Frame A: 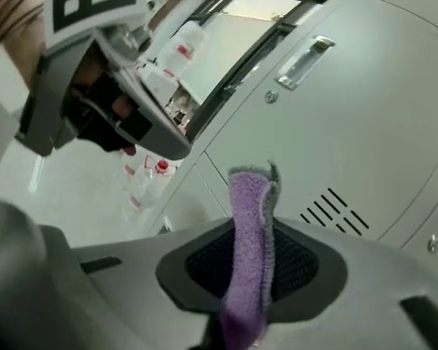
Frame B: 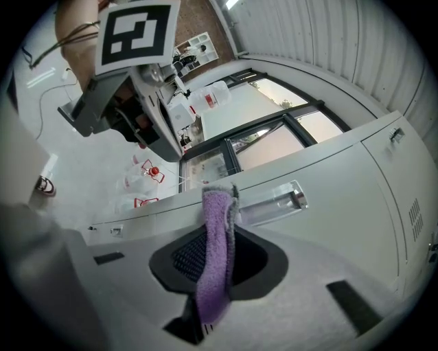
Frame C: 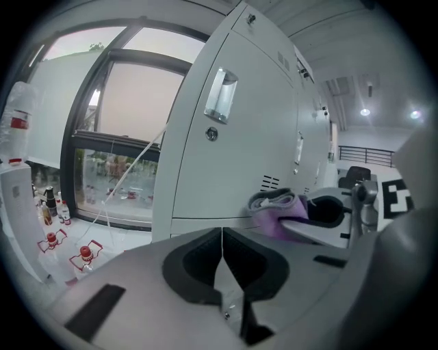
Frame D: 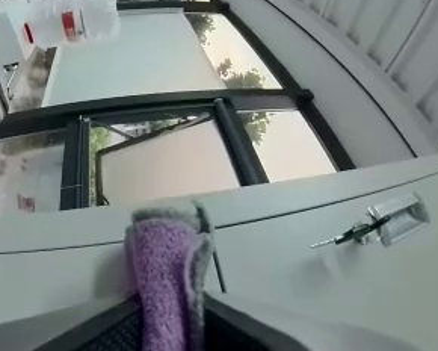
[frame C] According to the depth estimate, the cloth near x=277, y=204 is 12.6 cm from the camera.
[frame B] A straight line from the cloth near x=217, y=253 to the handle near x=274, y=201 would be 9.9 cm long.
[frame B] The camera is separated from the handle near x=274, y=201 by 13.0 cm.
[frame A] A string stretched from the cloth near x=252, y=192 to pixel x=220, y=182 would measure 12.8 cm.
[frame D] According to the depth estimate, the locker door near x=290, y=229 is 18.9 cm from the camera.
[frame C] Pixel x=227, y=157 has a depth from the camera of 16.8 cm.
